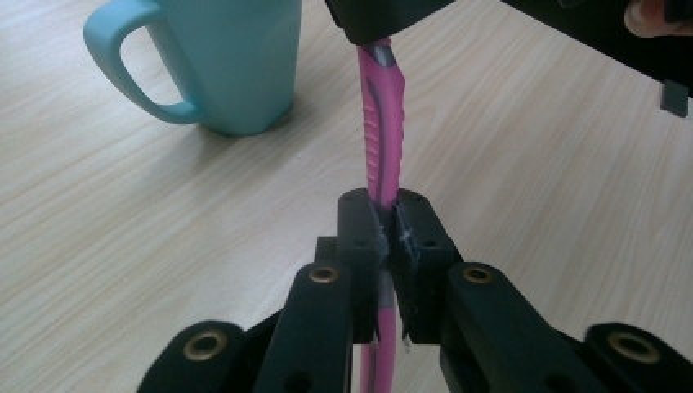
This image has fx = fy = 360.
Prompt: Can you see whether the spot at pixel [411, 189] or the pink plastic toothbrush at [380, 123] is farther from the camera?
A. the pink plastic toothbrush at [380, 123] B. the spot at pixel [411, 189]
Response: B

Prompt: Find how much deeper the spot at pixel [430, 40] is than the spot at pixel [664, 228] in this image.
A. 7.7 centimeters B. 4.0 centimeters C. 29.0 centimeters D. 15.0 centimeters
Response: A

Prompt: What's the distance to the spot at pixel [621, 126] from the camera position?
A. 29.0 centimeters B. 63.3 centimeters
Response: A

